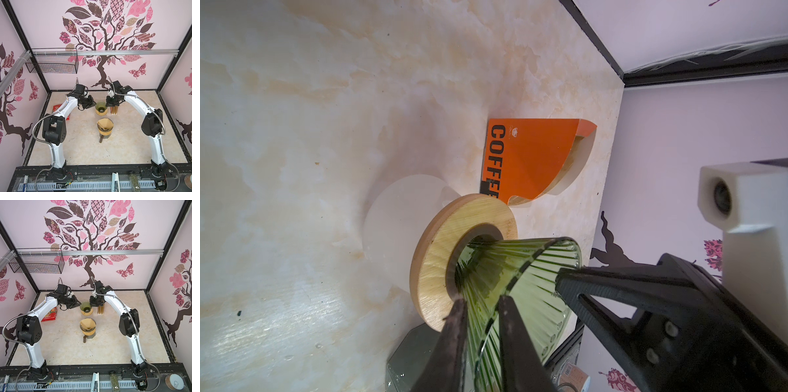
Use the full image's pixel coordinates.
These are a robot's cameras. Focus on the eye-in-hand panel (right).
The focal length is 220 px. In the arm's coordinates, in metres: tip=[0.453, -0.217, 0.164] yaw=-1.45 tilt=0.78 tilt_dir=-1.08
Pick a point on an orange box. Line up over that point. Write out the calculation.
Orange box: at (530, 156)
Going straight down, the gripper lands at: (416, 262)
Offset right in the image ≈ 0.149 m
Offset up in the image ≈ 0.049 m
Image right, in the arm's axes = (cos(yaw), sin(yaw)) = (cos(-1.45), sin(-1.45)) = (0.121, -0.993)
Image up, in the arm's axes = (-sin(yaw), cos(yaw)) = (0.993, 0.121)
Move = offset right · image right + offset up · image up = 0.149 · (0.121, -0.993) + 0.049 · (0.993, 0.121) = (0.067, -0.142) m
Target = tip + move = (0.453, -0.217) + (0.067, -0.142) = (0.520, -0.359) m
Distance to move = √(0.067² + (-0.142)²) = 0.157 m
Already lined up (within 0.02 m)? 0.157 ≥ 0.02, so no
